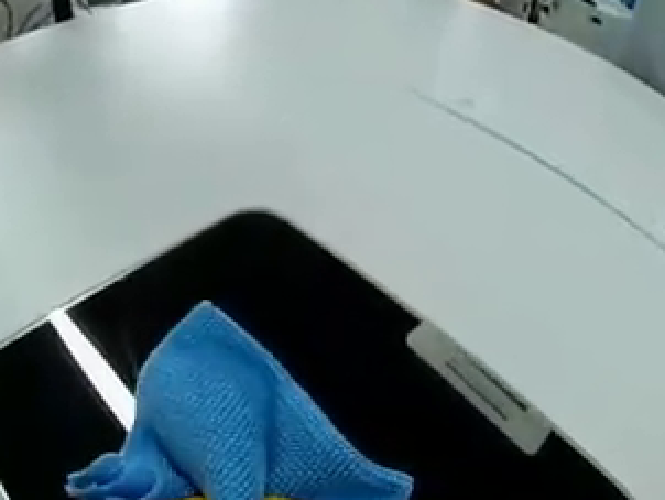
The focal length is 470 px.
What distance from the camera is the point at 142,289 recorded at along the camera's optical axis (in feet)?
0.58

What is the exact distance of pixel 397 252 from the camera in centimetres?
22.4

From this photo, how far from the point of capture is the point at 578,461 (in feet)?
0.49

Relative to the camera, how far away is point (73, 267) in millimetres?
185

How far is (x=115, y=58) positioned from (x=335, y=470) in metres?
0.42

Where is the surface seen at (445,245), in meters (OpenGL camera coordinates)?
(0.058, 0.003, -0.234)

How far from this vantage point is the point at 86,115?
0.29m

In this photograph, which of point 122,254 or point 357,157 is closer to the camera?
point 122,254

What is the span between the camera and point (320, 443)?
0.12m

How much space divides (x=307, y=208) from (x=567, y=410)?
158 millimetres

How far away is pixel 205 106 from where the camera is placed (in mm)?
313

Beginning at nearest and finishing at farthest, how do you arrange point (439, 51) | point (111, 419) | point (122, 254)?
point (111, 419) → point (122, 254) → point (439, 51)

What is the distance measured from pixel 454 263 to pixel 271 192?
101 mm

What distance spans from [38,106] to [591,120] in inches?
20.79

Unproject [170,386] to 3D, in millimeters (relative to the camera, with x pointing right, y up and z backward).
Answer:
(-43, -37, -116)

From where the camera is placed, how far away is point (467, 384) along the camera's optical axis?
16.8 centimetres

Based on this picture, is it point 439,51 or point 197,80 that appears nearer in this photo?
point 197,80

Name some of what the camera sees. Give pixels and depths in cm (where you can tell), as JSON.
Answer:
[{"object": "blue cleaning cloth", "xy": [241, 426], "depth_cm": 11.1}, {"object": "rectangular mirror", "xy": [406, 415]}, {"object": "round white table", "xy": [252, 106], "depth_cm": 31.9}]
